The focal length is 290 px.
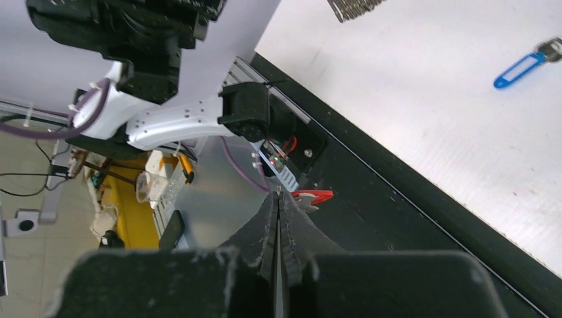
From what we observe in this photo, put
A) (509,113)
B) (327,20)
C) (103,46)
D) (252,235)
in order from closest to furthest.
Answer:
1. (252,235)
2. (103,46)
3. (509,113)
4. (327,20)

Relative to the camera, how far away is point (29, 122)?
0.576 m

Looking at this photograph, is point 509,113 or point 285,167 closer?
point 509,113

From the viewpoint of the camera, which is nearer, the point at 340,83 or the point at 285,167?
the point at 340,83

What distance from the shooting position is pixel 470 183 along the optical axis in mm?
323

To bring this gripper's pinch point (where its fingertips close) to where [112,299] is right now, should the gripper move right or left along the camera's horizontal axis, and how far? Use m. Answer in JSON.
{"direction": "left", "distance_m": 0.017}

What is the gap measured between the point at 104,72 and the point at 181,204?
381 millimetres

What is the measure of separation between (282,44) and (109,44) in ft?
1.313

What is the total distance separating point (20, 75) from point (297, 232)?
0.714 meters

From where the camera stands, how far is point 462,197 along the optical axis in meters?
0.326

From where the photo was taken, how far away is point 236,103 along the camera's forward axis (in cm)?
45.5

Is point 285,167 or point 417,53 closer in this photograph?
point 417,53

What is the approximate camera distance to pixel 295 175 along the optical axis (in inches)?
20.28

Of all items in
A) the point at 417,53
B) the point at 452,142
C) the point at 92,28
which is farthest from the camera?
the point at 417,53

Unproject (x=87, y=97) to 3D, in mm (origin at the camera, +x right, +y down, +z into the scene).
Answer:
(-266, -87, 388)

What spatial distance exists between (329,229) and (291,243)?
14.98 inches

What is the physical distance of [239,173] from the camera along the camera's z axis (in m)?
0.639

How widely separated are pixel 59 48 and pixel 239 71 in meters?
0.370

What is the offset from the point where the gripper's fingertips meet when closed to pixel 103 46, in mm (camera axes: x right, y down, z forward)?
(-174, -132, 131)

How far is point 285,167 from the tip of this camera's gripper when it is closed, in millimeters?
389

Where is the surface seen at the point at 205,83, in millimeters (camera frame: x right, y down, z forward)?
(-198, -203, 748)

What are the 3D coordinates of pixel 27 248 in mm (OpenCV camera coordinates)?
(-2001, 683, 2234)

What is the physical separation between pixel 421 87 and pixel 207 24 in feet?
0.973

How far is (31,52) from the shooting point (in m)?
0.537

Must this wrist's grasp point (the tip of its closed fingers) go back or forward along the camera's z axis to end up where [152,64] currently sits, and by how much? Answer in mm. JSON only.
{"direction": "forward", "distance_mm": 157}

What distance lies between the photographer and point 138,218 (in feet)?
7.363

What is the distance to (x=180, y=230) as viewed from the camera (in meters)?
0.764
